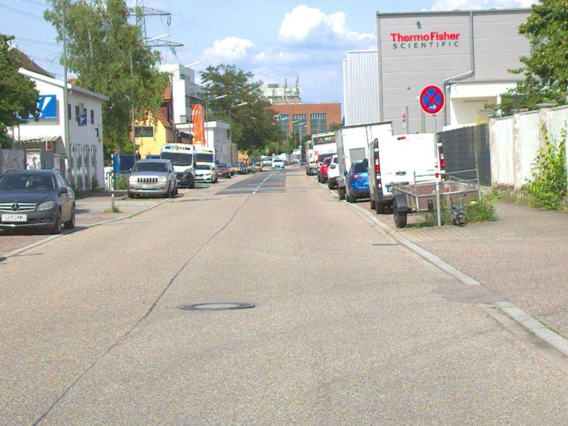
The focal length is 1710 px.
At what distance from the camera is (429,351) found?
44.3 ft

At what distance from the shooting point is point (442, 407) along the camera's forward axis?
10512 millimetres

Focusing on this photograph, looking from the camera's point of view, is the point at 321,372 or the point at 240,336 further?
the point at 240,336

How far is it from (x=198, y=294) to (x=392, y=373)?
716cm

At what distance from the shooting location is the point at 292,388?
37.3ft

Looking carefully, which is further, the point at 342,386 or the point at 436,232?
the point at 436,232

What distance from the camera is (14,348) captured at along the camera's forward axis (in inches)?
565

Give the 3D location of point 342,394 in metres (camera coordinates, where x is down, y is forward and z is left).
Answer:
(1.18, 11.12, -0.38)

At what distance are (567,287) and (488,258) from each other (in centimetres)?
550

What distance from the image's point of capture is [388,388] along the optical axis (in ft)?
37.5

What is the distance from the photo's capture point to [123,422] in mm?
10137

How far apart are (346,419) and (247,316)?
6.61 metres

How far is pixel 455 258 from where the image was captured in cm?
2485

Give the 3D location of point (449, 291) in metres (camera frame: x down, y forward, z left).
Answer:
(0.87, 19.06, -1.84)

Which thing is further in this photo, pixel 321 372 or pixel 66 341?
pixel 66 341

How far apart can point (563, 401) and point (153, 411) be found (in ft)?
8.38

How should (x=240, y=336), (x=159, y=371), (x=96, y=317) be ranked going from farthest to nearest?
(x=96, y=317) > (x=240, y=336) > (x=159, y=371)

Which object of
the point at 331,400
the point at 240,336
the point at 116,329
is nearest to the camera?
the point at 331,400

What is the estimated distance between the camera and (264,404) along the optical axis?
10.7m

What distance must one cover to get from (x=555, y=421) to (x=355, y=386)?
186 centimetres

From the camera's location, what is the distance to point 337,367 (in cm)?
1256

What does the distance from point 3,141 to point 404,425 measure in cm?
4321

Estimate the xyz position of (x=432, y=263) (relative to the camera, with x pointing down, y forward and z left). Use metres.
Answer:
(0.70, 24.11, -2.11)
